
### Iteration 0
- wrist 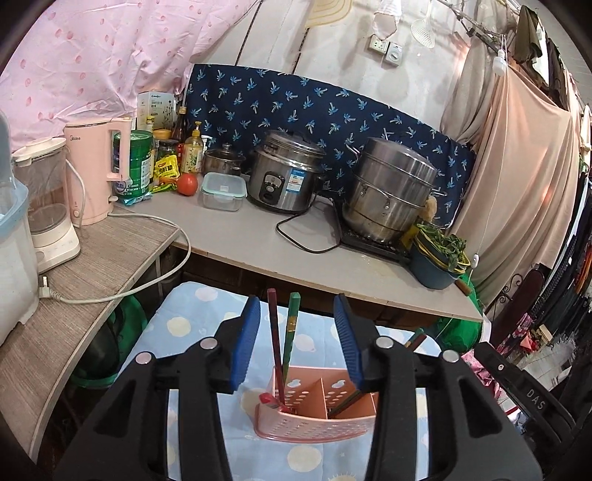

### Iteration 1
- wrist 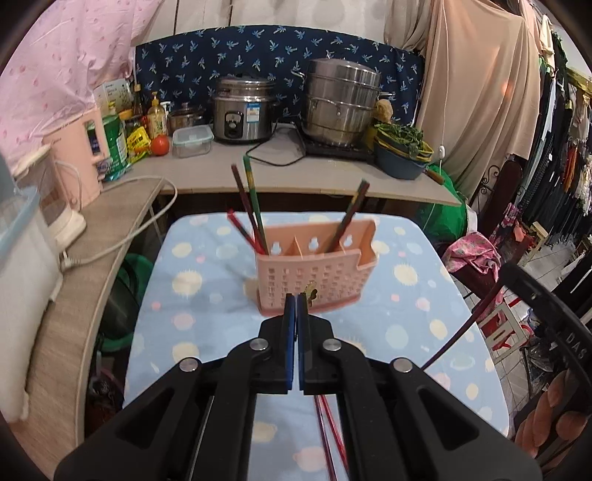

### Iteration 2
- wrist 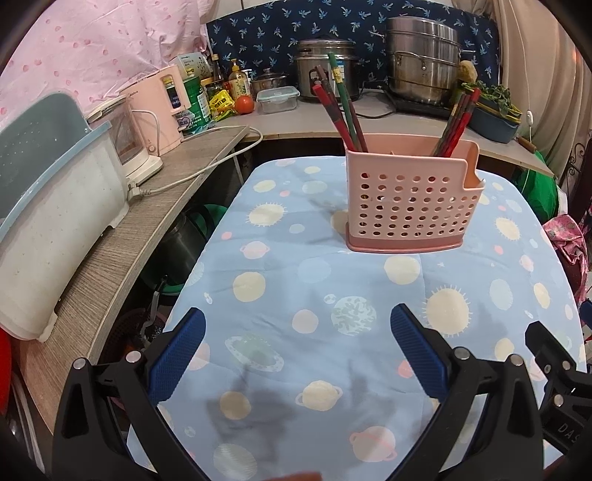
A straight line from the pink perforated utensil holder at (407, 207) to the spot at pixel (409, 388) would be 202 millimeters long.
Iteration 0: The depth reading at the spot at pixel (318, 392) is 230 millimeters.
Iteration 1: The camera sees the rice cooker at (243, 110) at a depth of 700 millimeters.
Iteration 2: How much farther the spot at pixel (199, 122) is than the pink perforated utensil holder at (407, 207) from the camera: 406 millimeters.
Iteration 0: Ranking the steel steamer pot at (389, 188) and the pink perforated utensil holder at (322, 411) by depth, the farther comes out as the steel steamer pot.
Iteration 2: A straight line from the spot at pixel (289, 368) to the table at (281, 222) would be 229 millimeters long.
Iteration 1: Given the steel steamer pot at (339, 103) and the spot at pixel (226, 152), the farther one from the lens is the spot at pixel (226, 152).
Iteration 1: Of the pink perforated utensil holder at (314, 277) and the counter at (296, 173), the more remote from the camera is the counter.
